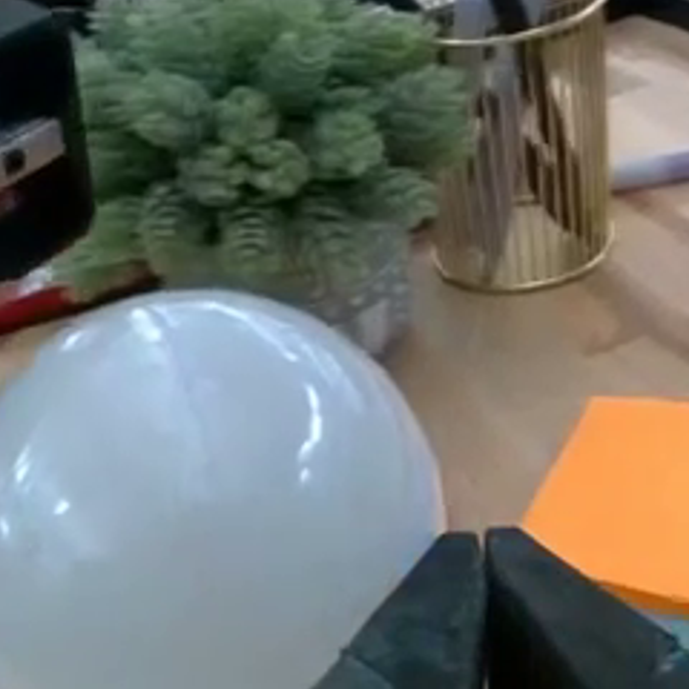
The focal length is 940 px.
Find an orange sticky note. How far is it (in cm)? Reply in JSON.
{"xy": [687, 489], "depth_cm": 25.8}
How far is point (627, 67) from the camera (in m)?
0.54
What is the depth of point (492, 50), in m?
0.32
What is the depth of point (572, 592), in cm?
8.7
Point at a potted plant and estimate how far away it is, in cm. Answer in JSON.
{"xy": [277, 119], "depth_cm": 27.9}
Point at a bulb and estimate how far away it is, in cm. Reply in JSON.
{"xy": [196, 500], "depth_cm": 11.8}
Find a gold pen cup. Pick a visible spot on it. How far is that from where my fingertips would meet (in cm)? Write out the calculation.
Where the fingertips would meet: at (484, 591), depth ≈ 10.9 cm
Gold pen cup: at (521, 219), depth ≈ 36.5 cm
Ahead = object depth - fingertip depth = 36.5 - 10.9 = 25.6 cm
Right of the fingertips ≈ 3.9 cm
Down from the fingertips ≈ -10.1 cm
Distance = √(ahead² + right² + down²) = √(25.6² + 3.9² + (-10.1)²) = 27.8 cm
